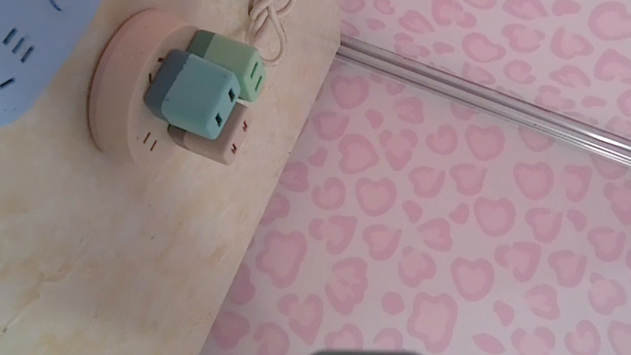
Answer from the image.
Which side of the blue socket block at (191, 96) would you tap to send it away from the middle of the picture, left or right?
Right
Which way should the camera pan to push the blue socket block at (191, 96) further from the centre of the view, right or left?
Right
